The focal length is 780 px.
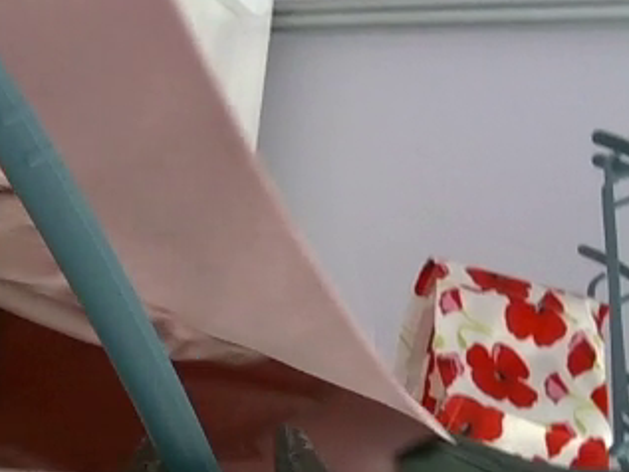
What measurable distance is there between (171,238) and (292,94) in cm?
92.9

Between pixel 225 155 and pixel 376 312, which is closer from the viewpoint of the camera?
pixel 225 155

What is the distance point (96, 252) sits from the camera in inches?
3.76

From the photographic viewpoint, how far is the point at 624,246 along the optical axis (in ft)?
2.987

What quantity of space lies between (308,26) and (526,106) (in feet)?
0.999

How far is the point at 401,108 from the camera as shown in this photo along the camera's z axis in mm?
1024

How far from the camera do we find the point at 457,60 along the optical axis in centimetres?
102.7

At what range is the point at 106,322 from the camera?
9.6cm

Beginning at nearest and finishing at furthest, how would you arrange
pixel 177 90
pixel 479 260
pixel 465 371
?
pixel 177 90
pixel 465 371
pixel 479 260

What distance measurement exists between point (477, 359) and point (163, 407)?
57.4 centimetres

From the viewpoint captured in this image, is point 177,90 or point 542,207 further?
point 542,207

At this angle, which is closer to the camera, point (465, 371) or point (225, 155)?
point (225, 155)

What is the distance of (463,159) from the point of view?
98.9cm

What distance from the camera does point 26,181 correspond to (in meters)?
0.092

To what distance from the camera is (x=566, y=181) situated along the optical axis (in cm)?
95.2

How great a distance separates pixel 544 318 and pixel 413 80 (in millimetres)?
445

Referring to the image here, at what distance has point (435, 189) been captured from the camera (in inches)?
38.83

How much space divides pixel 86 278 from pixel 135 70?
2.06 inches

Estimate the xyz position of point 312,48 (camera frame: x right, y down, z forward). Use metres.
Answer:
(-0.006, -0.247, 1.066)

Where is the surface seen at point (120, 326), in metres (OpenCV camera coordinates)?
(-0.025, 0.011, 0.097)

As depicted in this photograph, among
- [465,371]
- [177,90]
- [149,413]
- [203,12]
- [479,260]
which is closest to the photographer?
[149,413]

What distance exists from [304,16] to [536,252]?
0.437 m

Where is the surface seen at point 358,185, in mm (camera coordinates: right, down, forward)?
(52, -63, 1005)
